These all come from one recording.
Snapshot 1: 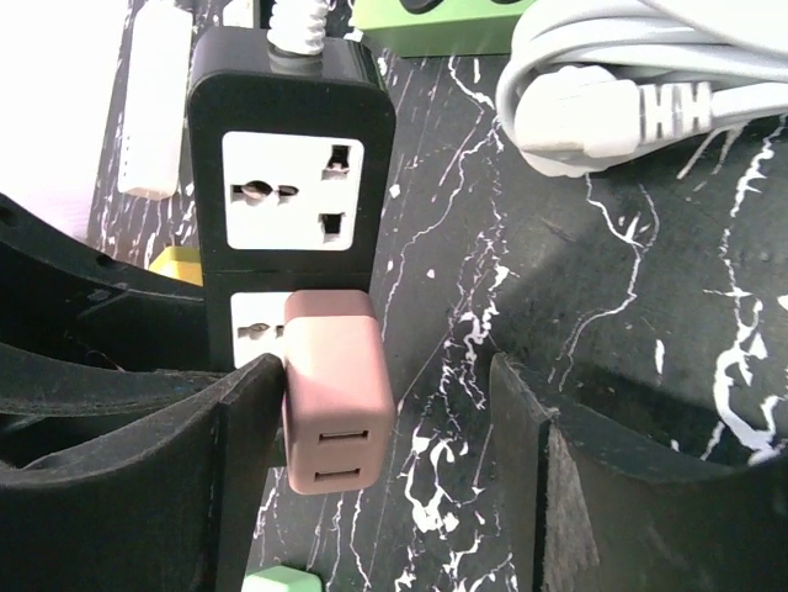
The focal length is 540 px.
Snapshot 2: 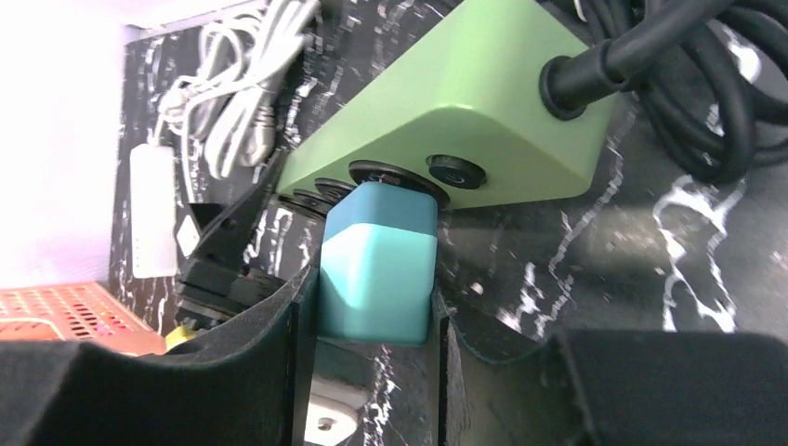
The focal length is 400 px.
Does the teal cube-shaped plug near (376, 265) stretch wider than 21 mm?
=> yes
